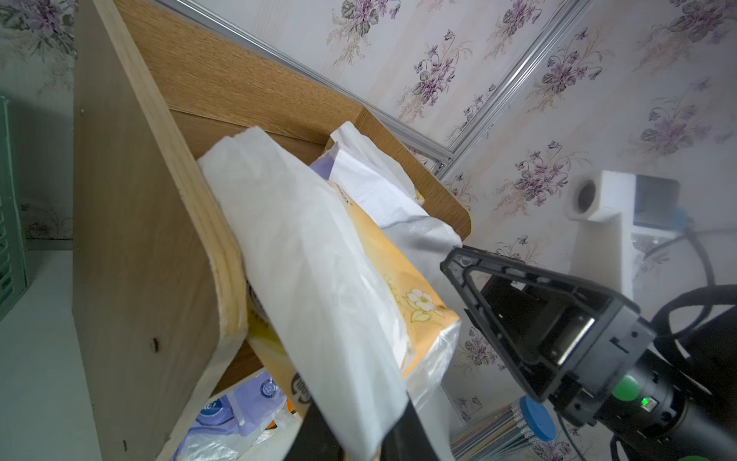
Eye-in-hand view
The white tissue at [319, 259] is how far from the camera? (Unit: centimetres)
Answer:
8.3
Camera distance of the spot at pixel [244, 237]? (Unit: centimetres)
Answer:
9.3
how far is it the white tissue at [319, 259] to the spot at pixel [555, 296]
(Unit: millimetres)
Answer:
143
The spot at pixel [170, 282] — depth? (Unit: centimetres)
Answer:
10.9
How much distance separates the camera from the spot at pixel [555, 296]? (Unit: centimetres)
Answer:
14.9
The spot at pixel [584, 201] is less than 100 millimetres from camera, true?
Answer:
No.
